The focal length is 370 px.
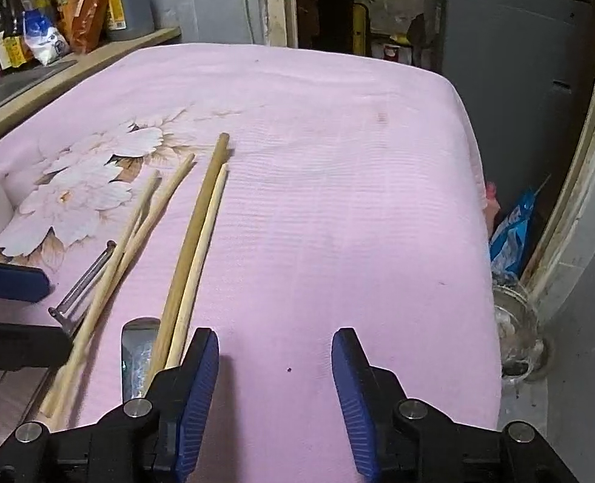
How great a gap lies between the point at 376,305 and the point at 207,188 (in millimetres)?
121

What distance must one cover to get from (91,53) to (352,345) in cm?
80.4

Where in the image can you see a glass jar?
(517, 327)

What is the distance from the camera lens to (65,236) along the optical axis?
0.194 m

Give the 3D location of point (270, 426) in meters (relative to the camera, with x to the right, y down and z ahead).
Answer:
(-0.008, 0.063, 0.116)

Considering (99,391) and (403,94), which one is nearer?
(99,391)

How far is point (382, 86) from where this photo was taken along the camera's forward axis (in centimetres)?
33.9

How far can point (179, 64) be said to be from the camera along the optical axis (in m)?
0.415

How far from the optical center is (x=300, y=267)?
0.167 metres

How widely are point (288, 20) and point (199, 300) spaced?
0.709m

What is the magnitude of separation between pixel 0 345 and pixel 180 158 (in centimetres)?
18.4

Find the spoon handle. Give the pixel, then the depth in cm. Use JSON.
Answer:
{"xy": [137, 353], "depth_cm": 13.7}

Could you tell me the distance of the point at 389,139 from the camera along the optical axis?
9.82 inches

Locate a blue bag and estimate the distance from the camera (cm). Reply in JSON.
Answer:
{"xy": [509, 232], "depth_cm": 99.9}

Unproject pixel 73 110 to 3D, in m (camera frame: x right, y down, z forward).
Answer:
(-0.252, -0.151, 0.351)

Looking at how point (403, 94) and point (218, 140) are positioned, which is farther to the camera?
point (403, 94)

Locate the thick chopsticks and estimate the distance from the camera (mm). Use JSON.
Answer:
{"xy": [188, 244], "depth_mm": 181}

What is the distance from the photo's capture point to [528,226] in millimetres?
936

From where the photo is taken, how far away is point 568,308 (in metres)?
0.811

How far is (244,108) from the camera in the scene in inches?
12.06

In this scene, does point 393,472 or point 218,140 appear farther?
point 218,140
